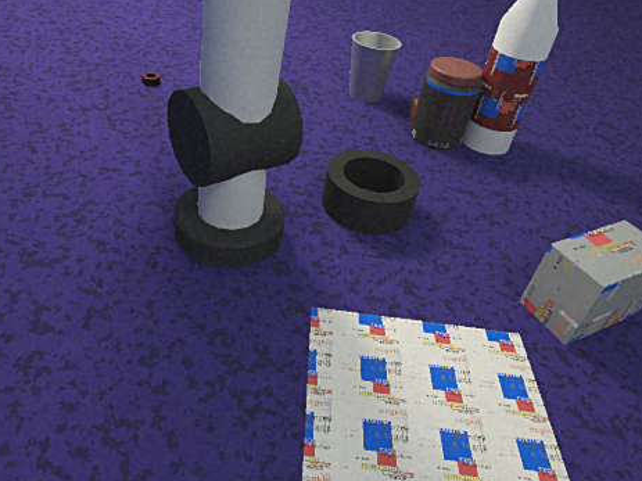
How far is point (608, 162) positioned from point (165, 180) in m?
0.68

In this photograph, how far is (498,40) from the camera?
2.434 feet

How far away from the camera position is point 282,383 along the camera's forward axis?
46.0cm

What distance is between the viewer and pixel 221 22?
1.339 feet

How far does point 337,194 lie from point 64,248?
0.30 m

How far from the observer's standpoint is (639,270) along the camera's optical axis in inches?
20.33

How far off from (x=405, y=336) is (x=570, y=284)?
0.16m

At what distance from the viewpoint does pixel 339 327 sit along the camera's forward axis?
0.52m

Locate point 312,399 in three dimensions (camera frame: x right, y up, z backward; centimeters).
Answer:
(-0.8, -13.4, -45.2)

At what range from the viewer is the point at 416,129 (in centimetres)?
81.2

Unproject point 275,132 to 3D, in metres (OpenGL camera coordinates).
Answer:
(-0.043, 0.100, -0.488)

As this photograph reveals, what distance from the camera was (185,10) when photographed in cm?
113.9

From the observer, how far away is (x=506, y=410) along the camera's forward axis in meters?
0.47

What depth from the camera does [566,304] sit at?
53.1cm

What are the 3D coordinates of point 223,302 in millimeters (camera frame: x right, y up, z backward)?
(-95, -61, -518)

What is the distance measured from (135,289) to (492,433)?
348mm
